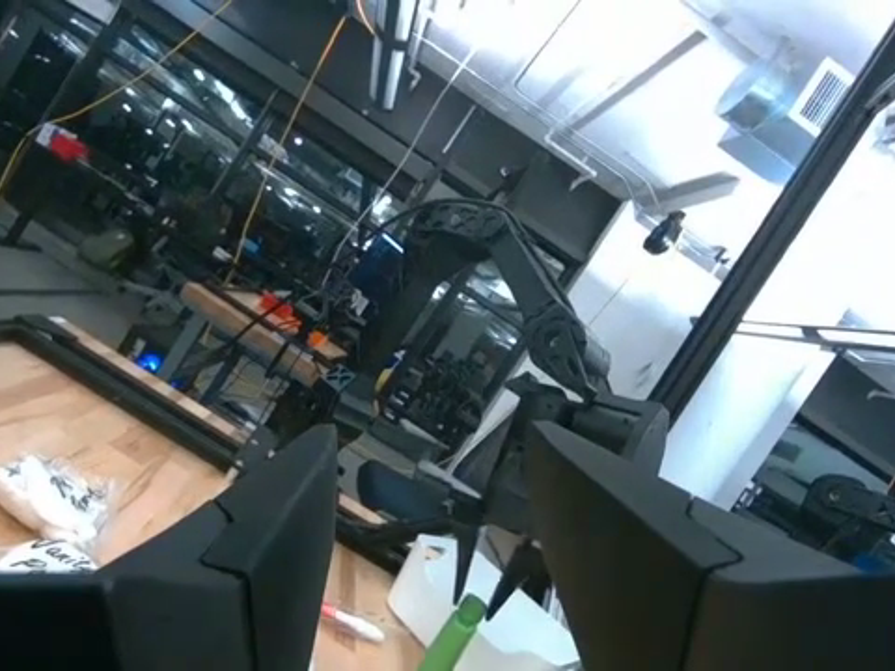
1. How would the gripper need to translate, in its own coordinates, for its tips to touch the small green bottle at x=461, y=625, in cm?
Right by 5.2 cm, down by 33.7 cm and forward by 29.4 cm
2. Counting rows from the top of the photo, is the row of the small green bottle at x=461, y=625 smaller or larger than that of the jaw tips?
Larger
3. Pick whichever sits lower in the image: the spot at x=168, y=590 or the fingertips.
The spot at x=168, y=590
